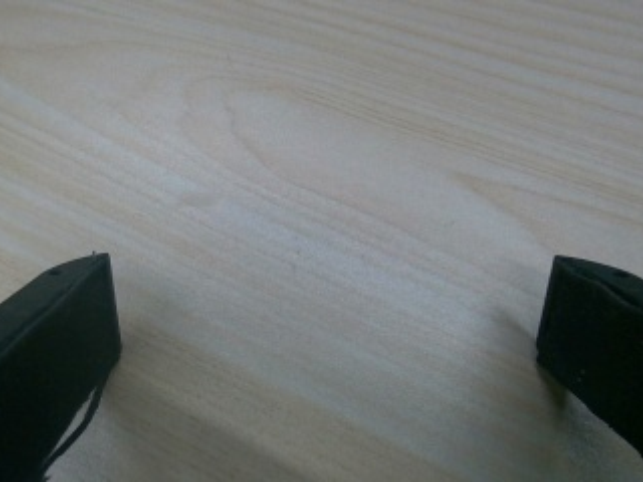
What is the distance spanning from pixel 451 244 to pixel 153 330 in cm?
7.6

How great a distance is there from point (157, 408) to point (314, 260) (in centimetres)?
4.9

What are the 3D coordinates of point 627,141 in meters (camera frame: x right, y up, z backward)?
(0.087, 0.028, -0.131)

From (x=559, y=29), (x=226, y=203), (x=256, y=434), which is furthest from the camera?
(x=559, y=29)

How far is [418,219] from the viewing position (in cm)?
11.6

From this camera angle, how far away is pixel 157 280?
0.343ft

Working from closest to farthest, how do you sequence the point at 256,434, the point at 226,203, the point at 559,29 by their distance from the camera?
the point at 256,434 → the point at 226,203 → the point at 559,29

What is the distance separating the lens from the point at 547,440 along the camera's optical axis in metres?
0.095

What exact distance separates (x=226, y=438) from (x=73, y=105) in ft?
0.349

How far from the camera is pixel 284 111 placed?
0.426ft

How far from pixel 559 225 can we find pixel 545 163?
0.020 metres

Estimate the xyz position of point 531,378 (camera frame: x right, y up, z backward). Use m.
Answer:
(0.046, -0.030, -0.100)

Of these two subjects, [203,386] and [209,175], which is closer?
[203,386]

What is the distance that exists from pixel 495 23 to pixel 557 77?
29mm

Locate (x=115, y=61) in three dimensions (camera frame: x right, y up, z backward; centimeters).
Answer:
(-6.7, 5.8, -13.5)

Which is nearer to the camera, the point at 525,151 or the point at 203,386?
the point at 203,386

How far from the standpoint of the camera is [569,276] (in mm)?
78

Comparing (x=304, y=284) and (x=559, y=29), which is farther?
(x=559, y=29)

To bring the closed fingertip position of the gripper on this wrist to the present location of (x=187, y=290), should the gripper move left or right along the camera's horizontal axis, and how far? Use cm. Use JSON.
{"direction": "left", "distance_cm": 3.2}

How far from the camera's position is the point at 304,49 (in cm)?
14.2

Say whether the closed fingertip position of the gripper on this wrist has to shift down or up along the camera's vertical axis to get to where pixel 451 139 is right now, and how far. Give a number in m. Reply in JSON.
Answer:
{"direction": "up", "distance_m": 0.036}

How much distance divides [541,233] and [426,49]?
0.070 m

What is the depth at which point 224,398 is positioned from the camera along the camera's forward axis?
94 millimetres

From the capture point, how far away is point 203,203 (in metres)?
0.114

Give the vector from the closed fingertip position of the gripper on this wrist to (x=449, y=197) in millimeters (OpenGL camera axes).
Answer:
(34, 18, -7)

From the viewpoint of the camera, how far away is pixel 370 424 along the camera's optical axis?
94 mm

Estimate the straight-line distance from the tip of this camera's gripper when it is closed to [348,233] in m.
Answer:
0.011
